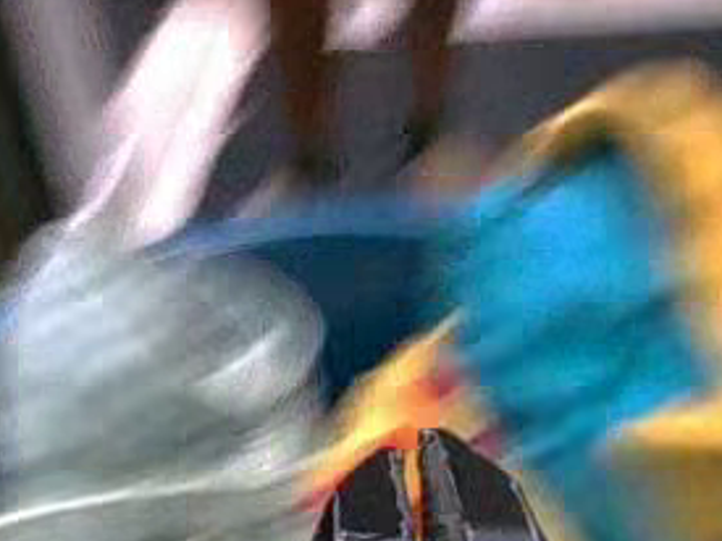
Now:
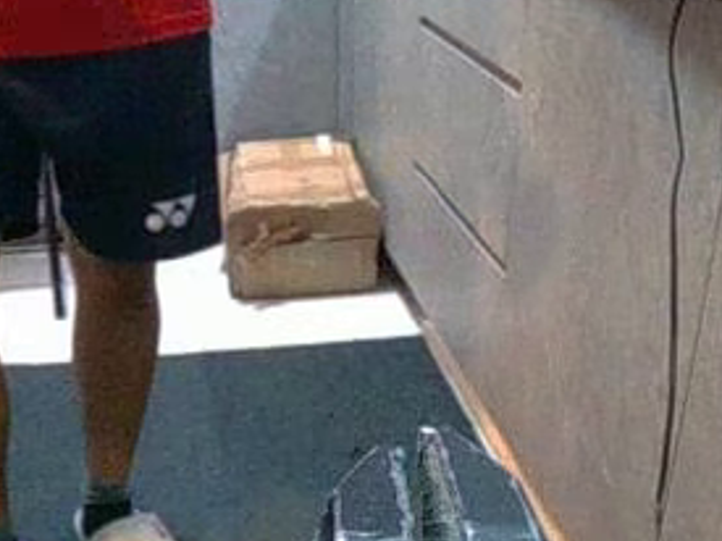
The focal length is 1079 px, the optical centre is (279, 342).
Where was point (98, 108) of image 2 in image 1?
out of view
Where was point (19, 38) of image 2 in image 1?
out of view
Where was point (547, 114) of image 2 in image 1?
out of view
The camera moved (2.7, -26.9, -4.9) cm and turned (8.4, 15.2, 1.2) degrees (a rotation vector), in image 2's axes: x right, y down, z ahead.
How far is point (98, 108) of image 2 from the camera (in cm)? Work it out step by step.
In image 1: out of view, so can't triangulate
Depth by eye ≈ 111.9 cm
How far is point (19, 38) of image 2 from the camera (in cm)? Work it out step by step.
In image 1: out of view, so can't triangulate
Depth by eye ≈ 106.4 cm
